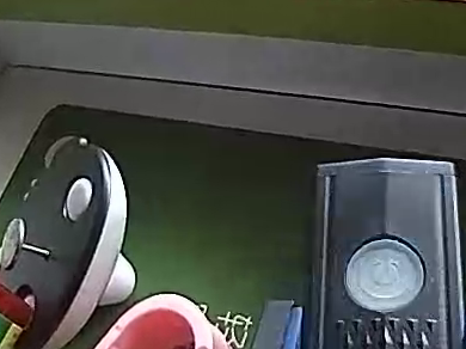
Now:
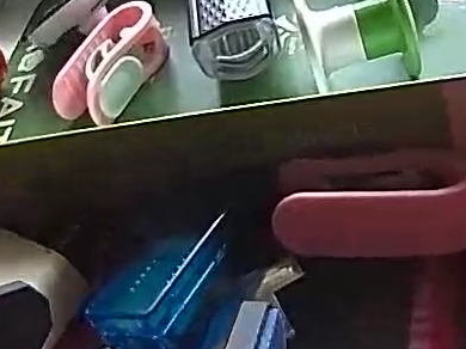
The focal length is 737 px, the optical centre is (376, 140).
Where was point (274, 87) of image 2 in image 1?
out of view
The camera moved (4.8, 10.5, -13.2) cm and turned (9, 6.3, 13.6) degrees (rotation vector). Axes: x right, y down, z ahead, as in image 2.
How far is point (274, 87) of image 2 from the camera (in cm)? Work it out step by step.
In image 1: out of view, so can't triangulate
Depth ≈ 22.6 cm
